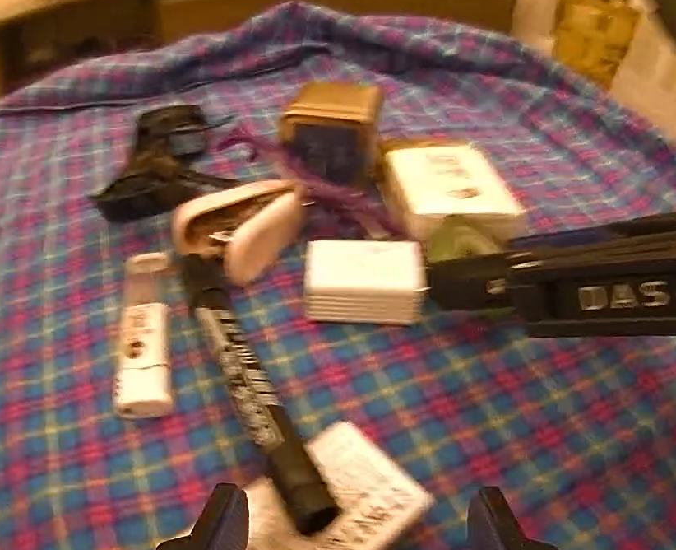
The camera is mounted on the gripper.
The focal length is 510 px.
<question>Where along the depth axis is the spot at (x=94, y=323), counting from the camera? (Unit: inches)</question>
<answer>7.7in</answer>
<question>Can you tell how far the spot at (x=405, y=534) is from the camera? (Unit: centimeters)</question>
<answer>13.5cm</answer>
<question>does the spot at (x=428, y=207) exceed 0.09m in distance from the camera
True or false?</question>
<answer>true</answer>
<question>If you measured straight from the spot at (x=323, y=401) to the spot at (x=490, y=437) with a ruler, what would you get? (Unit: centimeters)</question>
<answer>6.0cm</answer>
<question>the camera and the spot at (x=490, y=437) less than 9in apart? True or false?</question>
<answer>true</answer>
